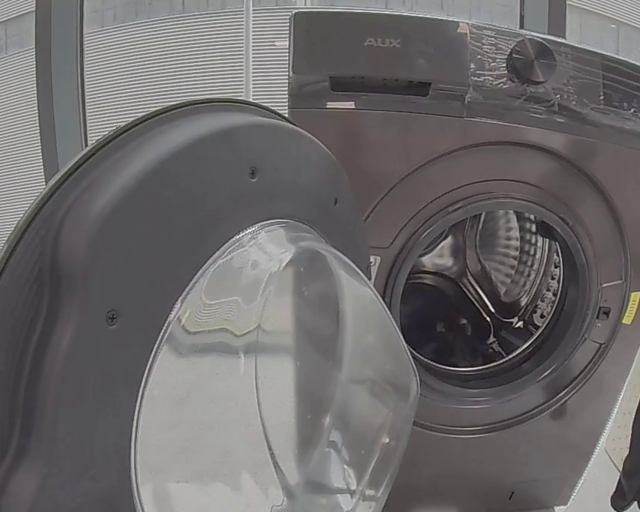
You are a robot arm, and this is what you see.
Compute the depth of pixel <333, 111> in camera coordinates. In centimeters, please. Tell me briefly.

Pixel <333, 111> appears at a camera distance of 46.7cm.

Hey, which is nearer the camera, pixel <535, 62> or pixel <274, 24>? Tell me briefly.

In the depth comparison of pixel <535, 62> and pixel <274, 24>, the closer one is pixel <535, 62>.

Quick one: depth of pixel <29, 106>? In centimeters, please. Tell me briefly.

The z-distance from the camera to pixel <29, 106> is 103.9cm.

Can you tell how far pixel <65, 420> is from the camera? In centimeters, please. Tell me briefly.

From where the picture was taken, pixel <65, 420> is about 14.6cm away.

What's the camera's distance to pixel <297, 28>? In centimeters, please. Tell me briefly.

Measured from the camera, pixel <297, 28> is 44.2cm away.

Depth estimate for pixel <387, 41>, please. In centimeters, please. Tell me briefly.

Pixel <387, 41> is at a depth of 43.9cm.

